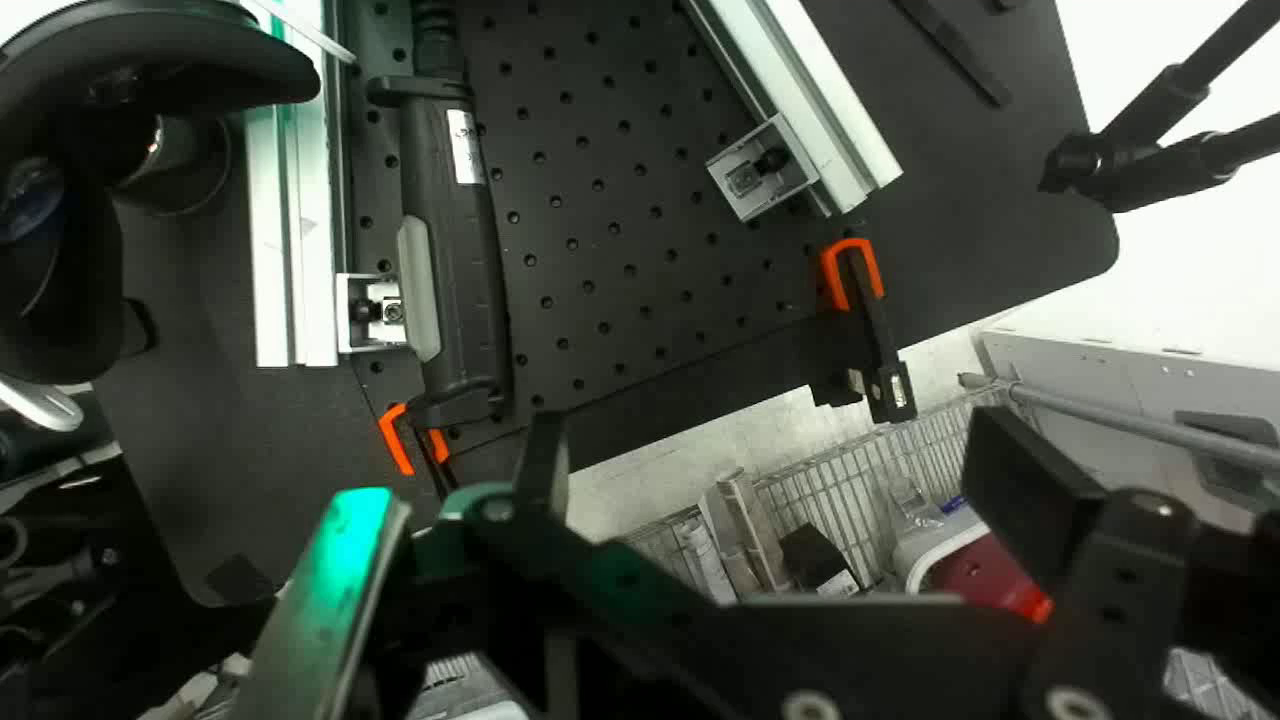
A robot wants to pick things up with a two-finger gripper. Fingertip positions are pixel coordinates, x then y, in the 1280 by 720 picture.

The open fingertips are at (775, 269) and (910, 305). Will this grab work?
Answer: Yes

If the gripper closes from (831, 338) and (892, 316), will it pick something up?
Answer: Yes

